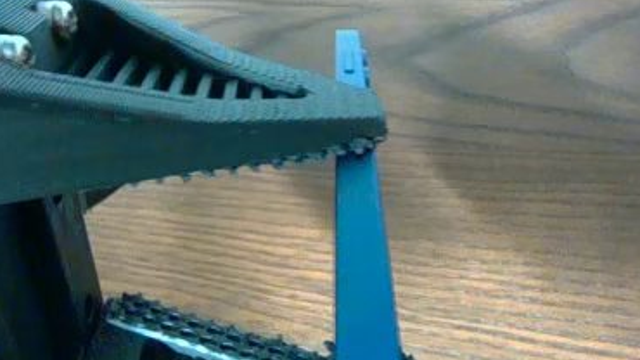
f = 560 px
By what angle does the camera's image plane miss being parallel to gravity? 61°.
